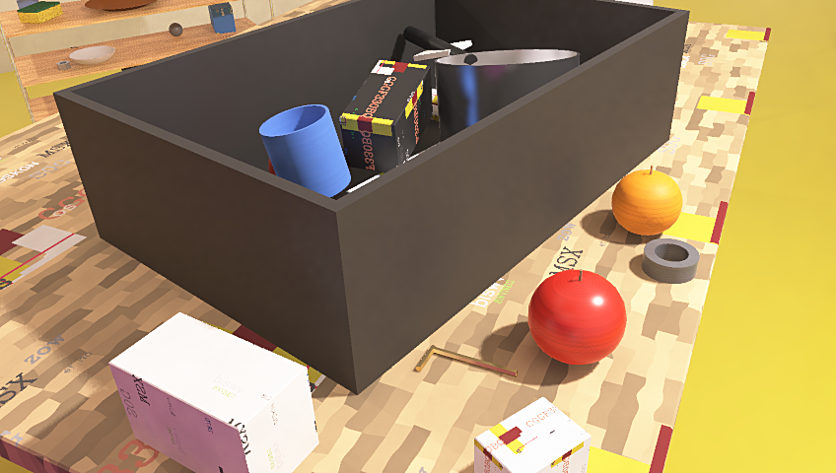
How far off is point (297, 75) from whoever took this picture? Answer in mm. 926
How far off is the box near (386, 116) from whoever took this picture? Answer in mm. 767
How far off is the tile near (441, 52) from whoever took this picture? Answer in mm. 941
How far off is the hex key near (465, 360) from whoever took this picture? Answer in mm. 596
